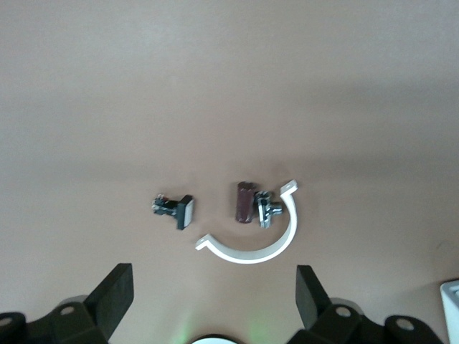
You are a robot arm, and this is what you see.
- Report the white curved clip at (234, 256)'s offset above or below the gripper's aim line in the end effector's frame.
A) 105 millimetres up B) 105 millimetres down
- B) 105 millimetres down
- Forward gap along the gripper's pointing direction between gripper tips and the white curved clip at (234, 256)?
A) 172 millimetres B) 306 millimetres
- B) 306 millimetres
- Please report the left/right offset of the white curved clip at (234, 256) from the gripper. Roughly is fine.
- 15 millimetres to the right
